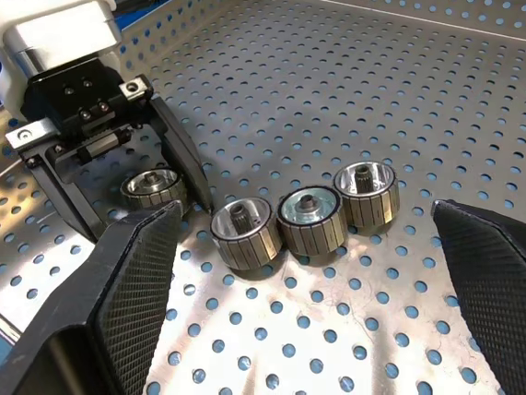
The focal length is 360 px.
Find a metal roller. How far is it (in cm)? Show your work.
Location: (310, 215)
Opposite edges: (304, 187), (320, 254)
Apparent span = √((320 − 304)² + (254 − 187)²) = 69 px
True span ≈ 3.8 cm
Distance from the camera = focal length × true span ÷ apparent span = 360 × 3.8 ÷ 69 = 19.8 cm
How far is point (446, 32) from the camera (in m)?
0.343
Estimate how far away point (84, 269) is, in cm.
6.5
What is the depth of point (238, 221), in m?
0.191
